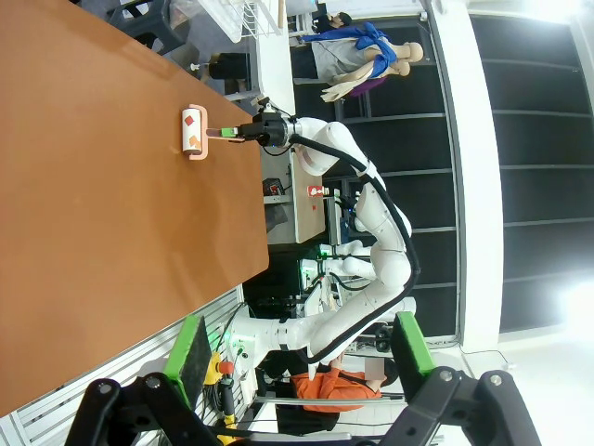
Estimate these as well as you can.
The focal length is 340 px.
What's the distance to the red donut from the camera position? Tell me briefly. I can't find the red donut in this picture.
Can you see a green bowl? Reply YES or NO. NO
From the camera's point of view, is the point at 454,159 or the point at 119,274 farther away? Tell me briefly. The point at 454,159 is farther.
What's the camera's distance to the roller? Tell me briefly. I'd estimate 0.739 meters.
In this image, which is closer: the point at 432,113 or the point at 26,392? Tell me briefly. The point at 26,392 is nearer the lens.
